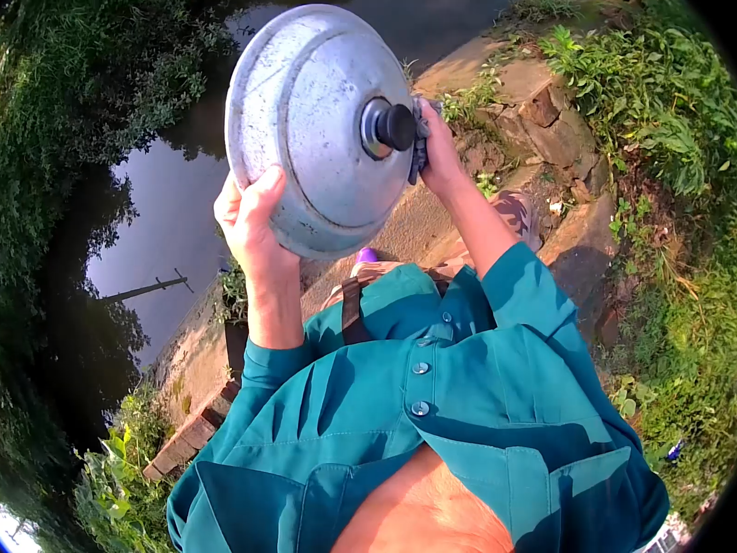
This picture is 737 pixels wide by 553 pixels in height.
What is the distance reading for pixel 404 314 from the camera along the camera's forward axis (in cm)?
33.3

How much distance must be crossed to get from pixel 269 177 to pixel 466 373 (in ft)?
0.673

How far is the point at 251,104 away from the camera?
0.153 metres

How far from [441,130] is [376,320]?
244 mm

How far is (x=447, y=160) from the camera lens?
0.308 meters

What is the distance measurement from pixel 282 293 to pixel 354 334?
0.385 feet

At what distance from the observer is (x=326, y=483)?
12.3cm

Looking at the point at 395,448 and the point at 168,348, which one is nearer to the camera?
the point at 395,448

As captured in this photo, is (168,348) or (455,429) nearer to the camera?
(455,429)

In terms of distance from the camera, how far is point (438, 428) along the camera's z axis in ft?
0.553

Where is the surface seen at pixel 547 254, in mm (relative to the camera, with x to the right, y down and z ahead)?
(654, -76, 883)

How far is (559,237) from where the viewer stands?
87.9 cm

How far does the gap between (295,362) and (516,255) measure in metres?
0.272

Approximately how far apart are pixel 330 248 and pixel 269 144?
0.120 meters

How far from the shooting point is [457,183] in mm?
310

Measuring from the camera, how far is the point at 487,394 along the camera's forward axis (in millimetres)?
190

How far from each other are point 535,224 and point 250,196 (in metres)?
0.615

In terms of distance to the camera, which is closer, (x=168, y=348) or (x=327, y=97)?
(x=327, y=97)

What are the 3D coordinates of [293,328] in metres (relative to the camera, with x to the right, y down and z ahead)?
(-0.077, 0.054, 0.283)

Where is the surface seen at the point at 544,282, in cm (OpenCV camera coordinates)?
(19.2, 0.6, 26.7)

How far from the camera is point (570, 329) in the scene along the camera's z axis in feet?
0.774
